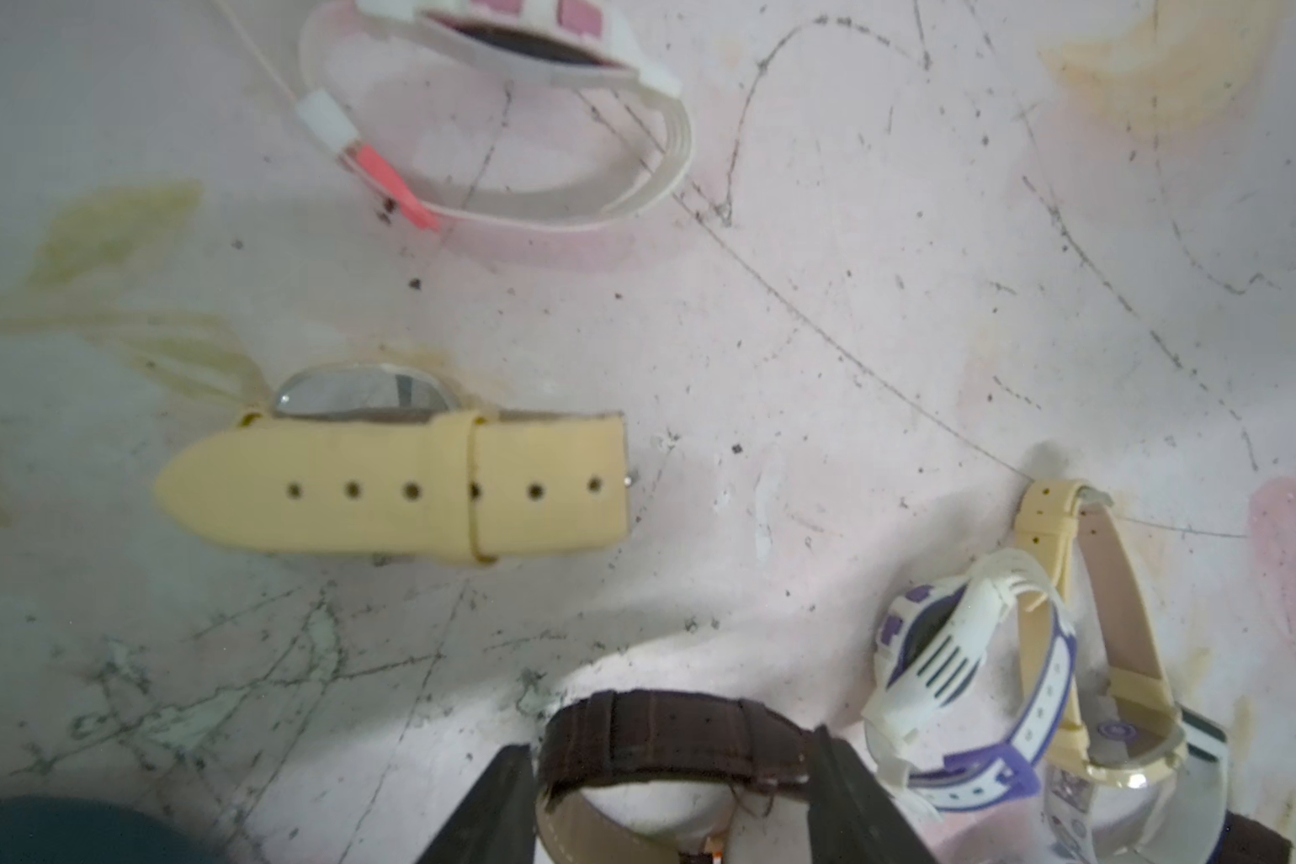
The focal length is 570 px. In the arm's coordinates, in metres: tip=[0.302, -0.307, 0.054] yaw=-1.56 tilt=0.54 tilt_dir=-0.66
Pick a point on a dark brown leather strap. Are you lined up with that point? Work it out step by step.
Dark brown leather strap: at (667, 740)
Going straight down, the gripper lands at: (648, 733)
Error right in the image ≈ 0.004 m
Error up in the image ≈ -0.002 m
Image right, in the arm's axes = (cos(yaw), sin(yaw)) = (cos(-1.56), sin(-1.56)) = (0.011, -1.000)
Image up, in the arm's axes = (-sin(yaw), cos(yaw)) = (1.000, 0.011)
Move = error right × image right + error up × image up = 0.004 × (0.011, -1.000) + (-0.002) × (1.000, 0.011) = (-0.002, -0.004) m
Goal = tip + move = (0.302, -0.307) + (-0.002, -0.004) = (0.300, -0.311) m
Length of the move = √((-0.002)² + (-0.004)²) = 0.004 m
Lined up (within 0.02 m)? 0.004 < 0.02, so yes
